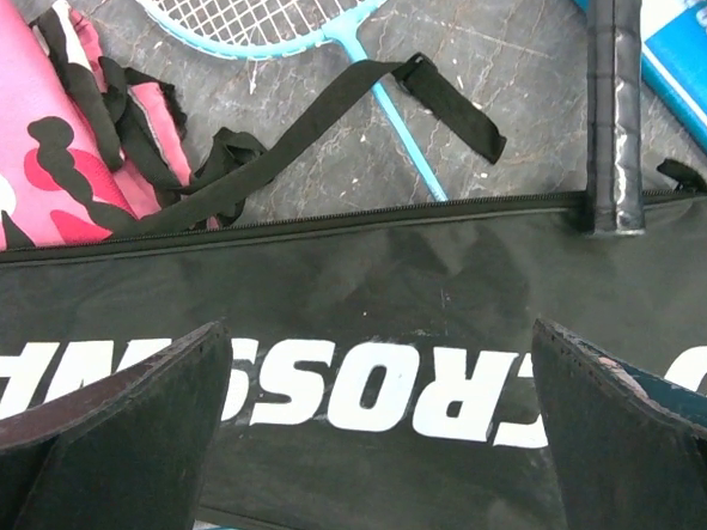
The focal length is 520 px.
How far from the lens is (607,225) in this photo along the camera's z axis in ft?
0.819

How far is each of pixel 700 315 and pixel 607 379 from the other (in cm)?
21.5

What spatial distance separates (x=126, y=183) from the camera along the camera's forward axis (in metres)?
0.314

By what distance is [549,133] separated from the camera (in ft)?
0.996

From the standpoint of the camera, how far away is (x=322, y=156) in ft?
1.052

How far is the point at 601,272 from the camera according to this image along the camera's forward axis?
0.873ft

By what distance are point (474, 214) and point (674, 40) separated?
0.156 m

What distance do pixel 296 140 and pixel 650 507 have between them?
0.839 feet

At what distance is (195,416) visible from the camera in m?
0.121

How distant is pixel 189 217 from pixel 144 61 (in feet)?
0.388

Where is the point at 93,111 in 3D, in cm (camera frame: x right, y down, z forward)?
(-14.8, -8.8, 30.6)

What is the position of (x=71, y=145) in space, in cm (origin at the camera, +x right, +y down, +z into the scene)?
(-15.2, -6.5, 28.8)

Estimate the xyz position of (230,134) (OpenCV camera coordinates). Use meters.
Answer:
(-0.075, -0.080, 0.324)

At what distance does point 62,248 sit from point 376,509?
220 millimetres

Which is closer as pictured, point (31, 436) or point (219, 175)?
point (31, 436)

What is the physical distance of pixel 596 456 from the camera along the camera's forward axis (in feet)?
0.327

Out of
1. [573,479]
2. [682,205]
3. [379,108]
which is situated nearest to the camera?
[573,479]

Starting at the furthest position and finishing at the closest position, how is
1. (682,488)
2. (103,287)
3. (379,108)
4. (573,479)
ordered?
(379,108)
(103,287)
(573,479)
(682,488)

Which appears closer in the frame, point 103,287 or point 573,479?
point 573,479

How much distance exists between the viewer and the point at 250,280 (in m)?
0.290

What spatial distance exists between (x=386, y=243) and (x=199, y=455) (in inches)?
6.67

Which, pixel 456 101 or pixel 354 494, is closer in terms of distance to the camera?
pixel 354 494

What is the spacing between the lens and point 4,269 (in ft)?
0.977
